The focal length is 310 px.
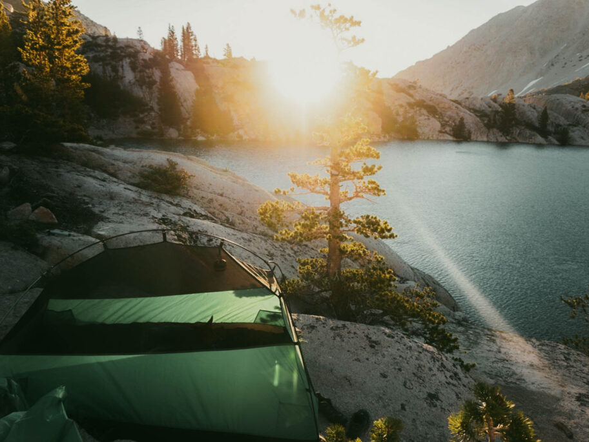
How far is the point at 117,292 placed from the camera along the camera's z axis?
6.50 m

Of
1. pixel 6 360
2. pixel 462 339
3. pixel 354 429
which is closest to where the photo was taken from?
pixel 6 360

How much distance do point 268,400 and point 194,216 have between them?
12.8 m

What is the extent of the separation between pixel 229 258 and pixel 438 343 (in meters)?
8.60

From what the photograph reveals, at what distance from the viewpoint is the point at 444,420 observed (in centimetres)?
731

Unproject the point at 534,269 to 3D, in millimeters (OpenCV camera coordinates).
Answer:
(18665, 3737, 24152)

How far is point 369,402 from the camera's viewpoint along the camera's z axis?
745cm

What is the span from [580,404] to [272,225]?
11.5 meters

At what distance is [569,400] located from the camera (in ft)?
31.7

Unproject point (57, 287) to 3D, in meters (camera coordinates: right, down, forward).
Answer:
(-4.77, 1.35, 6.41)

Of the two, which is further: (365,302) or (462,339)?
(462,339)

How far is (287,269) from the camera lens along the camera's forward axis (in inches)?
632

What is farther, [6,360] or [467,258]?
[467,258]

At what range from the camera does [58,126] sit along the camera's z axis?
1776 centimetres

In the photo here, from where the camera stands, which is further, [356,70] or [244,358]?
[356,70]

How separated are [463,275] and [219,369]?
75.9 feet

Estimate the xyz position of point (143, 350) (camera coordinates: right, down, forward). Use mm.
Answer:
(-2781, 2378, 5811)

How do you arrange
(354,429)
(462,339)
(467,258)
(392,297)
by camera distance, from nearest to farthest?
(354,429)
(392,297)
(462,339)
(467,258)

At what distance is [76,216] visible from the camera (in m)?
12.5

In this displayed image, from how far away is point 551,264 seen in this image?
81.0ft

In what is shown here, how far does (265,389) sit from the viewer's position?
5712 millimetres

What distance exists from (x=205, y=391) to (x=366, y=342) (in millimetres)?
5384

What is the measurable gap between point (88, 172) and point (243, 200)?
9167 mm
